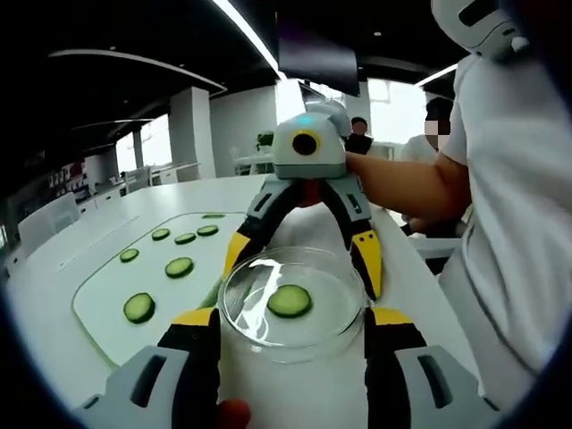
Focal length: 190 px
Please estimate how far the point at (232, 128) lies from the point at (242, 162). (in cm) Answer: 281.3 centimeters
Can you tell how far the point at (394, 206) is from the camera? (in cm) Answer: 26.0 centimeters
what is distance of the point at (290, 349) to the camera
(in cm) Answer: 9.3 centimeters
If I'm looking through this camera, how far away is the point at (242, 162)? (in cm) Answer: 223.0 centimeters
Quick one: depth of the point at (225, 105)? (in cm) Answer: 416.8 centimeters
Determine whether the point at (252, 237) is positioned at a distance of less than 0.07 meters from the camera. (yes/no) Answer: no
